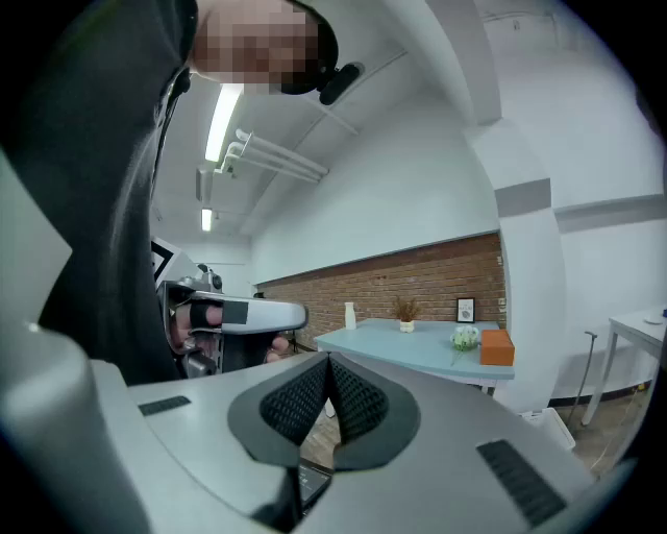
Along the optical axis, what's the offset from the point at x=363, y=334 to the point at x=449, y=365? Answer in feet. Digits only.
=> -2.1
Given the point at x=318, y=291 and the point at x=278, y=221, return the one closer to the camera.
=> point at x=318, y=291
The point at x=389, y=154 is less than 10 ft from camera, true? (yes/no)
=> Yes.
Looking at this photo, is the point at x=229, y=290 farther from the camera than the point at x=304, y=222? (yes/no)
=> Yes.
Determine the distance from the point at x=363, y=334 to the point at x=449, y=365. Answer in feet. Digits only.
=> 2.3
